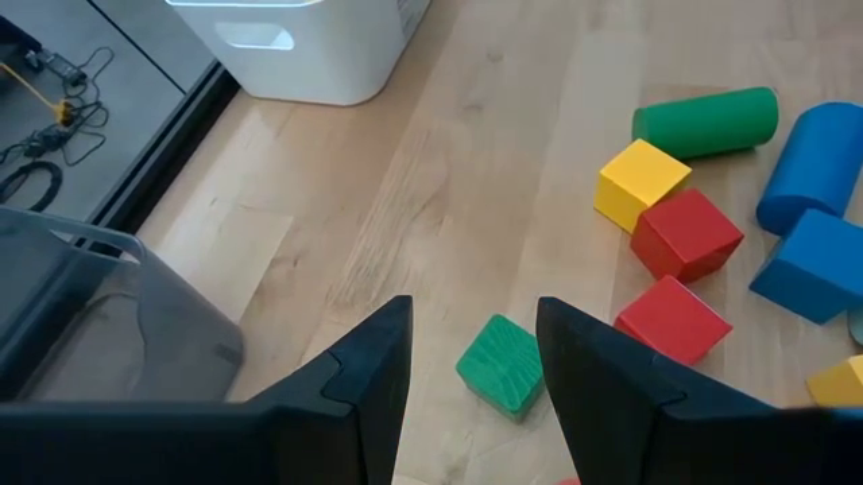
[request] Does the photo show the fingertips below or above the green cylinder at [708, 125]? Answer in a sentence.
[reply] In the photo, the fingertips are below the green cylinder at [708, 125].
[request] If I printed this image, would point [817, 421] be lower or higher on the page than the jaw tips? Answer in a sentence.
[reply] Point [817, 421] is lower in the image.
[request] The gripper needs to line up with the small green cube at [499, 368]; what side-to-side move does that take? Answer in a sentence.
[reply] To be in line with the small green cube at [499, 368], the fingertips should slide 1.5 cm to the right.
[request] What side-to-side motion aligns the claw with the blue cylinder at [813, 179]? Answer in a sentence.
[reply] I need to move sideways to line up with the blue cylinder at [813, 179], and the move is 15.2 cm to the right.
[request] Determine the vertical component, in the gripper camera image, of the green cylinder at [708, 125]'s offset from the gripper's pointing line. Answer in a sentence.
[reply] From the hand camera's perspective, the green cylinder at [708, 125] is offset from the gripper centerline by 3.8 cm up.
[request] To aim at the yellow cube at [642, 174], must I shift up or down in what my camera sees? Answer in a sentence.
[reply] As shown by the wrist cam, the gripper reaches the yellow cube at [642, 174] in aim by moving up.
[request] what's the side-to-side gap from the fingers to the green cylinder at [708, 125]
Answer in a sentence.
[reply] The arm's lateral step to align the jaws with the green cylinder at [708, 125] is 12.5 cm to the right.
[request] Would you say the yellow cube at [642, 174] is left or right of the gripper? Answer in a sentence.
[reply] To reach the yellow cube at [642, 174], the hand has to go right.
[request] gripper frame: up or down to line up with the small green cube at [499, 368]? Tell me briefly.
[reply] Move the gripper down.
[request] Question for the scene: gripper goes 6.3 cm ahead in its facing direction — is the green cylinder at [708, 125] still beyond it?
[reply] yes
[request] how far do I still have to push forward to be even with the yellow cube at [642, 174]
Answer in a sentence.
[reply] The approach-axis offset between the TCP and the yellow cube at [642, 174] is 10.6 cm.
